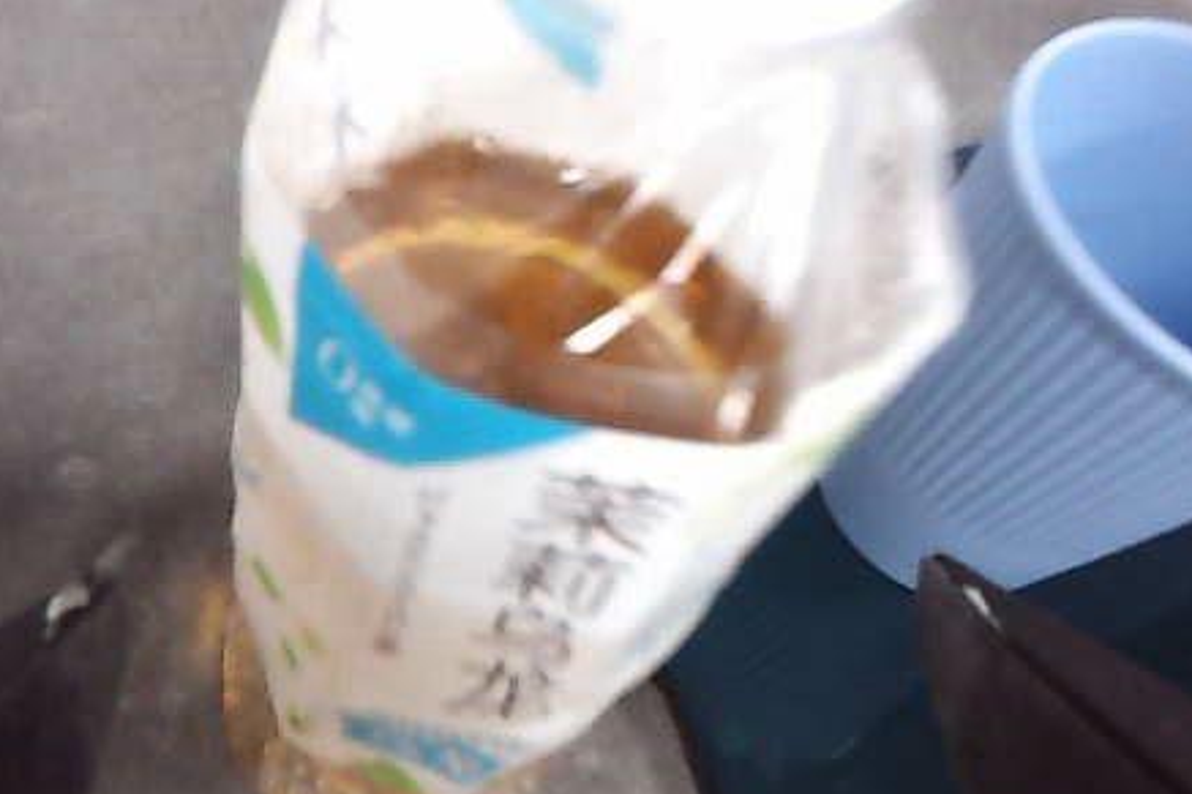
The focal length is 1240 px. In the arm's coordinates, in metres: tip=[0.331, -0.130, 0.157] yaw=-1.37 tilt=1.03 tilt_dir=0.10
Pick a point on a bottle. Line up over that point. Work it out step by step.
Bottle: pixel (557, 386)
Where the gripper would land: (535, 600)
Error right in the picture ~ -0.006 m
Error up in the picture ~ -0.003 m
Picture right, in the arm's axes = (cos(yaw), sin(yaw)) = (cos(-1.37), sin(-1.37)) = (0.199, -0.980)
Picture up, in the arm's axes = (-sin(yaw), cos(yaw)) = (0.980, 0.199)
Move = error right * picture right + error up * picture up = -0.006 * (0.199, -0.980) + (-0.003) * (0.980, 0.199) = (-0.004, 0.005) m
Goal = tip + move = (0.331, -0.130) + (-0.004, 0.005) = (0.327, -0.125) m
Distance to move = sqrt((-0.004)**2 + 0.005**2) = 0.006 m
Lined up already (within 0.02 m)? 0.006 < 0.02, so yes
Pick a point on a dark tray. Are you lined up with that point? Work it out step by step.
Dark tray: pixel (857, 735)
Where the gripper would land: (535, 600)
Error right in the picture ~ 0.090 m
Error up in the picture ~ 0.035 m, ignoring height (the point only appears below the landing spot because of the viewpoint)
Picture right, in the arm's axes = (cos(yaw), sin(yaw)) = (cos(-1.37), sin(-1.37)) = (0.199, -0.980)
Picture up, in the arm's axes = (-sin(yaw), cos(yaw)) = (0.980, 0.199)
Move = error right * picture right + error up * picture up = 0.090 * (0.199, -0.980) + 0.035 * (0.980, 0.199) = (0.052, -0.081) m
Goal = tip + move = (0.331, -0.130) + (0.052, -0.081) = (0.383, -0.211) m
Distance to move = sqrt(0.052**2 + (-0.081)**2) = 0.096 m
Lined up (within 0.02 m)? 0.096 >= 0.02, so no
